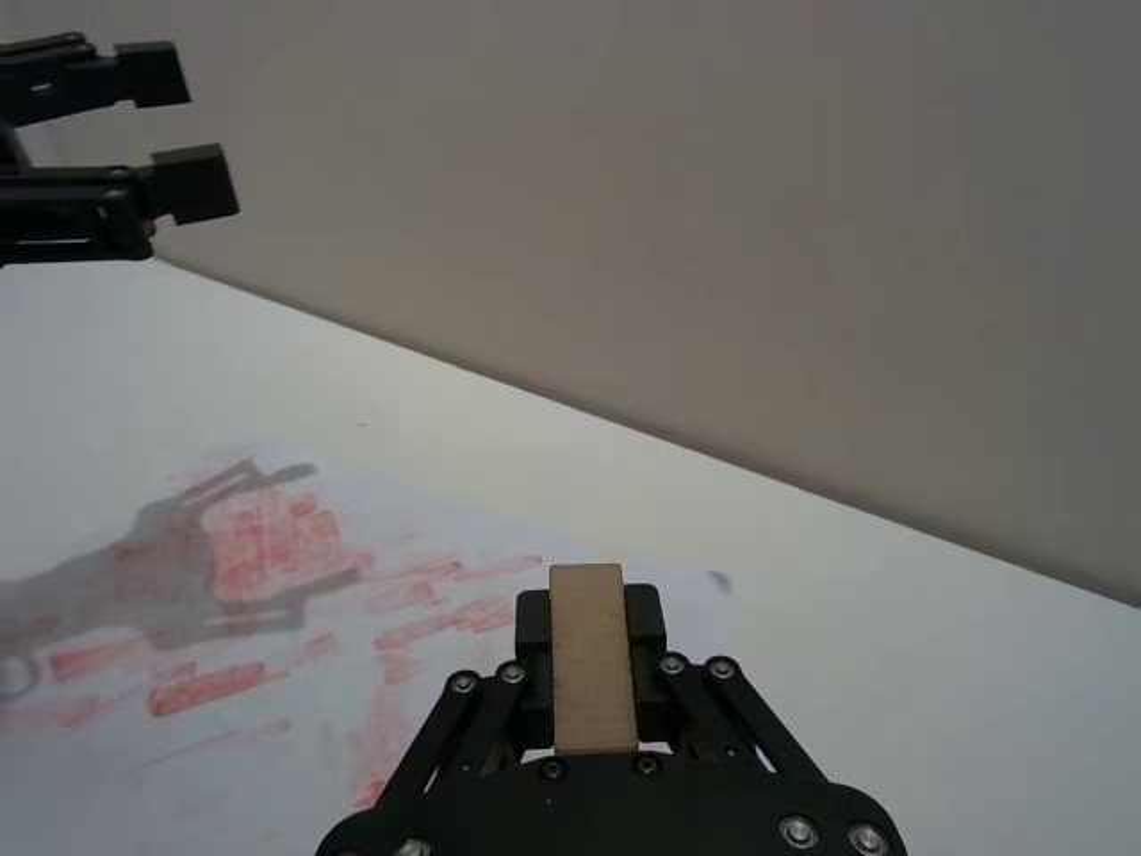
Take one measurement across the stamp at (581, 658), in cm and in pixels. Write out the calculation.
Physical span ≈ 1.6 cm
Edge pixels: (554, 660), (630, 656)
Apparent span = √((630 - 554)² + (660 - 656)²) = 76 px
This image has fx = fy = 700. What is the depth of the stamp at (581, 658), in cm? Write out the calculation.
Depth = focal length · physical span / apparent span = 700 · 1.6 / 76 = 14.7 cm
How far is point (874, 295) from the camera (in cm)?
32.8
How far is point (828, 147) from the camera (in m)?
0.305
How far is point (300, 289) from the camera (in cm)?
56.5
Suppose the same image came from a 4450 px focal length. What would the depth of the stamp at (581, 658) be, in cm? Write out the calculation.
Depth = focal length · physical span / apparent span = 4450 · 1.6 / 76 = 93.7 cm
